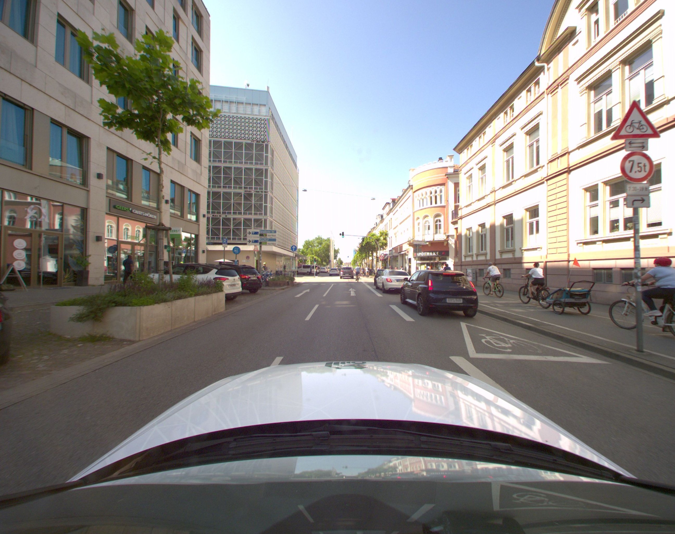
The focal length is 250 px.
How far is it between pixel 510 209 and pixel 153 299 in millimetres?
18214

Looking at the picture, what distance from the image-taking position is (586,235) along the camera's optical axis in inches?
427

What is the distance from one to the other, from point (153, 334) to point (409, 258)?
38271 millimetres

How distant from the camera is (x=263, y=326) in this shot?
6723 mm

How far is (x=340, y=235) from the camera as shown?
3779cm

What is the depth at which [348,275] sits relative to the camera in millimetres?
31816

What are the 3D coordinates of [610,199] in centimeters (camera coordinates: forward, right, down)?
(988, 1050, -256)

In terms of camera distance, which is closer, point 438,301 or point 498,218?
point 438,301

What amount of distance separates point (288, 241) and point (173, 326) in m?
51.3

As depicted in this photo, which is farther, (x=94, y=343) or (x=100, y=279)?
(x=100, y=279)

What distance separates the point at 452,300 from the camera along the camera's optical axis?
25.3 feet

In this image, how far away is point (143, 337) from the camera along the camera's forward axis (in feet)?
18.1

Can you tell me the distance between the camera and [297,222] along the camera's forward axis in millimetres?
66804

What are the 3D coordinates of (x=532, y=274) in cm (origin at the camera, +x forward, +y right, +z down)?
(977, 737, 34)

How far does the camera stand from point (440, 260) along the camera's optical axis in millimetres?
34782

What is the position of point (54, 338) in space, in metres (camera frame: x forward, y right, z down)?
(5.23, -5.97, 1.49)

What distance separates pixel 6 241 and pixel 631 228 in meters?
23.7

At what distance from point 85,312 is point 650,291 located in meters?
12.1

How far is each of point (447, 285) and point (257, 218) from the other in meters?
39.1

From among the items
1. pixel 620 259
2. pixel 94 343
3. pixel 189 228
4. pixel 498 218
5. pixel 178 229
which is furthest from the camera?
pixel 189 228

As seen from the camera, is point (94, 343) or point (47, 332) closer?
point (94, 343)

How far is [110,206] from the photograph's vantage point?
1428 centimetres

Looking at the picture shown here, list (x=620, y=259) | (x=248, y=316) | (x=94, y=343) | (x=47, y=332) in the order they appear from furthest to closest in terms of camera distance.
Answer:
(x=620, y=259) → (x=248, y=316) → (x=47, y=332) → (x=94, y=343)
